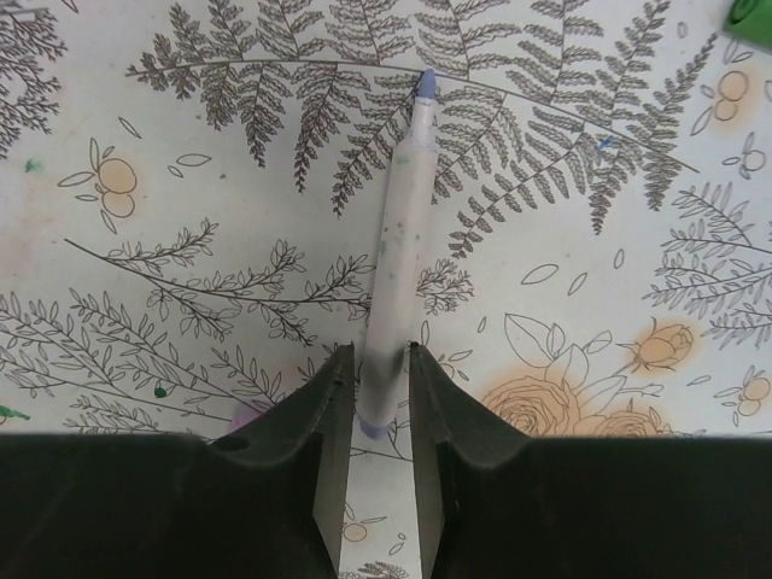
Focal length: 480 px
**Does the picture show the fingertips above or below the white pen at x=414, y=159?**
Below.

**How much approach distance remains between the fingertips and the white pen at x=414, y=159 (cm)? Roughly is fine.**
3 centimetres.

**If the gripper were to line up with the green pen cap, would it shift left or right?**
Right.

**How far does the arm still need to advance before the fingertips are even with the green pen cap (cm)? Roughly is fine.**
5 centimetres.

